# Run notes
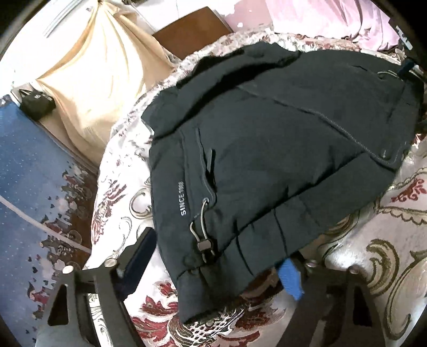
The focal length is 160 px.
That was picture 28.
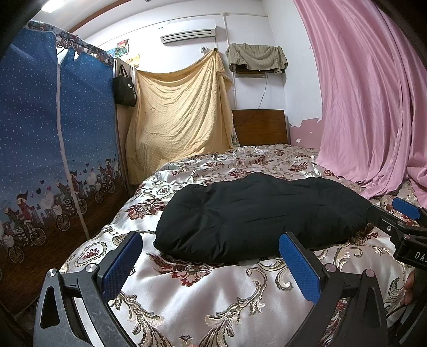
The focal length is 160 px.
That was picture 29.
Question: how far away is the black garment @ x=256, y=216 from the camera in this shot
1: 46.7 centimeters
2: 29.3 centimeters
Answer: 2

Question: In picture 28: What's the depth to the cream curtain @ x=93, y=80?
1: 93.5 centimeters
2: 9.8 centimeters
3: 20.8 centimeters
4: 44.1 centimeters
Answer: 1

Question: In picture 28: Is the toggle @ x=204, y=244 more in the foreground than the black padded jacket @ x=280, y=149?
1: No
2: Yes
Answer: 2

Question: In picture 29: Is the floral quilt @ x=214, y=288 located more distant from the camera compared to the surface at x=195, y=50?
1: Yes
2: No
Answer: 2

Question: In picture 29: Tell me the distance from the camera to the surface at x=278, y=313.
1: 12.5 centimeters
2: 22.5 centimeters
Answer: 1

